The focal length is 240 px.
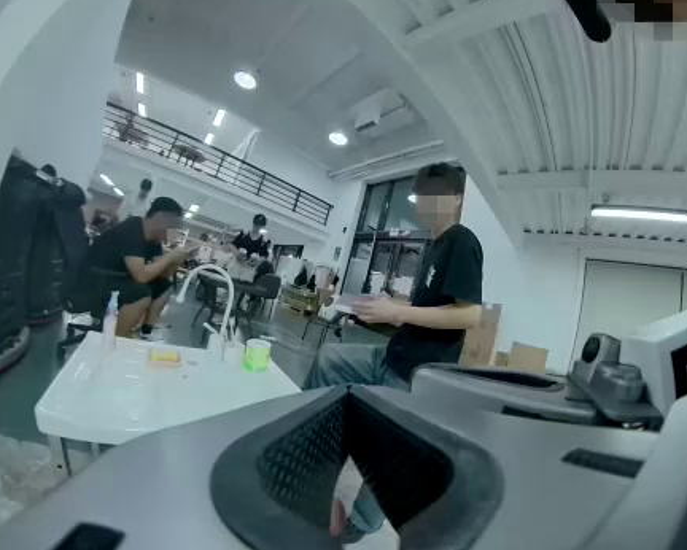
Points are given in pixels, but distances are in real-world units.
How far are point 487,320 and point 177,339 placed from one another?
4373 millimetres

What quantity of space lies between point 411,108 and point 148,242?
5.898 meters

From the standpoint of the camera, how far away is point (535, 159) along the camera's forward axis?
192.1 cm

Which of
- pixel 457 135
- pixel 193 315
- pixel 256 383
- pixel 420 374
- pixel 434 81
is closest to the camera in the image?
pixel 420 374

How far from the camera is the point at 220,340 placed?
802 millimetres

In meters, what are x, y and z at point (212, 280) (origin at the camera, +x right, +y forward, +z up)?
(-1.270, 2.161, -0.058)

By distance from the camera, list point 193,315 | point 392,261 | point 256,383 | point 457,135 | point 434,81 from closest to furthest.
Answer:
point 256,383 → point 434,81 → point 457,135 → point 193,315 → point 392,261

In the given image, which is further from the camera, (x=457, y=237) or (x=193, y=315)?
(x=193, y=315)

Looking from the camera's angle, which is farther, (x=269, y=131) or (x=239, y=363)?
(x=269, y=131)

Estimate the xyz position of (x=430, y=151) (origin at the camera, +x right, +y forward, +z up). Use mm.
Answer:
(2146, 5351, 3048)

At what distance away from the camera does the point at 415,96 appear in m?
1.480

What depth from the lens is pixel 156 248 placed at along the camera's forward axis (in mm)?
1406

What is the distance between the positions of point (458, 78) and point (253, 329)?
3.605 metres

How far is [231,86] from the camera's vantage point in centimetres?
499.1

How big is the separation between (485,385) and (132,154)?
701.5cm

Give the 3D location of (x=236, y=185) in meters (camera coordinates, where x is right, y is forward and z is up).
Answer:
(-3.042, 6.224, 2.540)

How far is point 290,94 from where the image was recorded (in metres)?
5.370

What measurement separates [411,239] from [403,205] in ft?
3.590

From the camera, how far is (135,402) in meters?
0.445

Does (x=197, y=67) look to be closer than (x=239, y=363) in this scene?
No

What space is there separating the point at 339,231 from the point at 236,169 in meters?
3.609

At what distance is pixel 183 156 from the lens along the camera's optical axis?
209.77 inches

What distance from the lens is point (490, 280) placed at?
3.947m
